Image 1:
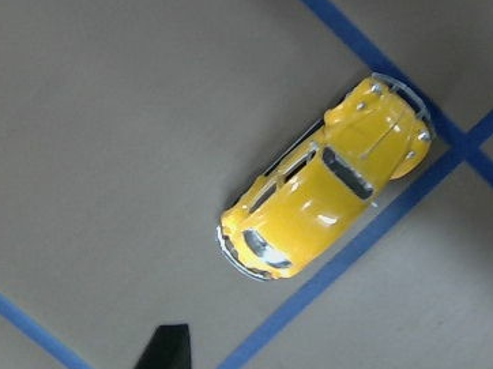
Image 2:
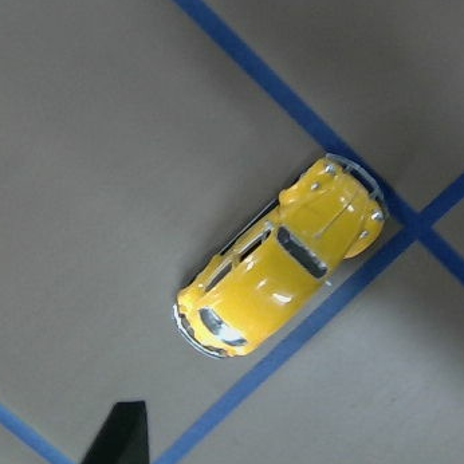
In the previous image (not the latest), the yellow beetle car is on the right.
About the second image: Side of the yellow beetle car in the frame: right.
